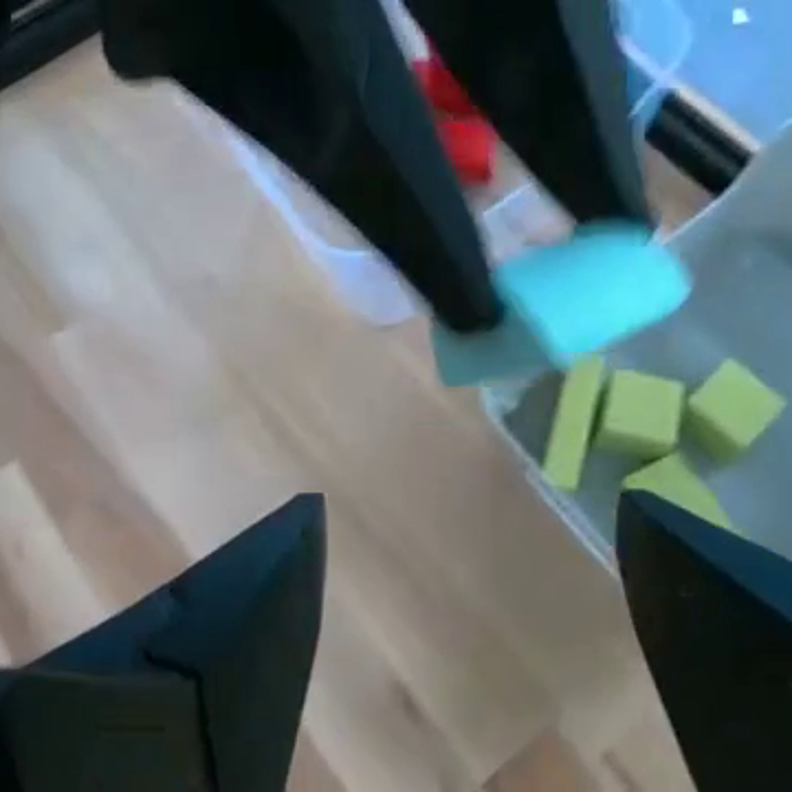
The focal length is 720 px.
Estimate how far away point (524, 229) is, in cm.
37.5
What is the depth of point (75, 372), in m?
0.367
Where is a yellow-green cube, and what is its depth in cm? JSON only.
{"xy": [733, 405], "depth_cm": 30.3}
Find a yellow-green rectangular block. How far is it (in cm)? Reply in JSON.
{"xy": [570, 427], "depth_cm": 30.3}
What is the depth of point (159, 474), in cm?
34.4
